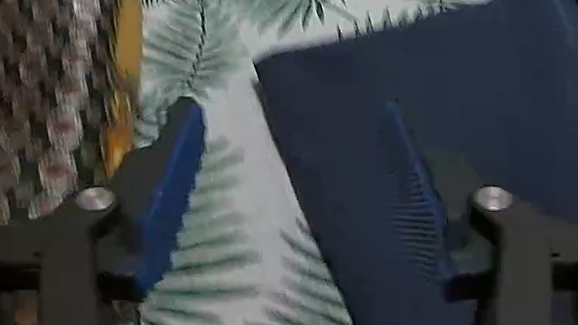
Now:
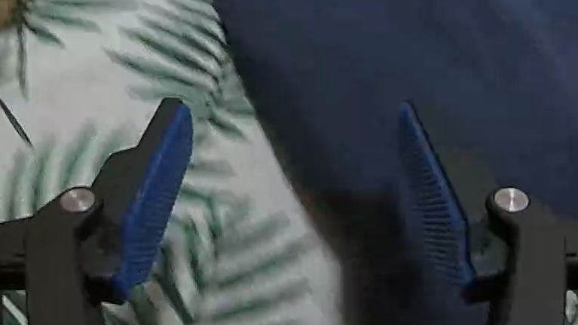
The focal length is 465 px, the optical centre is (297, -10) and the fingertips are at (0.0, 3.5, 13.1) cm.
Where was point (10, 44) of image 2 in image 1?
out of view
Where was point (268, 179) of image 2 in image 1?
out of view
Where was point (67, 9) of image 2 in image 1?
[182, 300]
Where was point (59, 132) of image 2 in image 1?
out of view
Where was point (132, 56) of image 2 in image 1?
out of view
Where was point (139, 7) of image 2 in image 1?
[259, 294]
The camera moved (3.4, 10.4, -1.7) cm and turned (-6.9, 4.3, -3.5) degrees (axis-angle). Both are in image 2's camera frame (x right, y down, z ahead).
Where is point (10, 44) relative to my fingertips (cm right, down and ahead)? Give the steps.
Match in image 1: out of view, so can't triangulate
Depth ~ 17.4 cm
Right of the camera ~ -12.5 cm
Down from the camera ~ 2.3 cm
Offset = (right, down, depth) - fingertips = (-12.5, 2.3, 17.4) - (0.0, 3.5, 13.1) = (-12.5, -1.2, 4.3) cm
If I closed now, would that point be between the fingertips? no
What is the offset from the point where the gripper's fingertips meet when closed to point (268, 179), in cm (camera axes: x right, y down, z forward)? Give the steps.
Match in image 1: out of view, so can't triangulate
Depth ~ 15.2 cm
Right of the camera ~ -1.0 cm
Down from the camera ~ 6.6 cm
Offset = (right, down, depth) - fingertips = (-1.0, 6.6, 15.2) - (0.0, 3.5, 13.1) = (-1.0, 3.1, 2.1) cm
If I closed now, would that point be between the fingertips? no
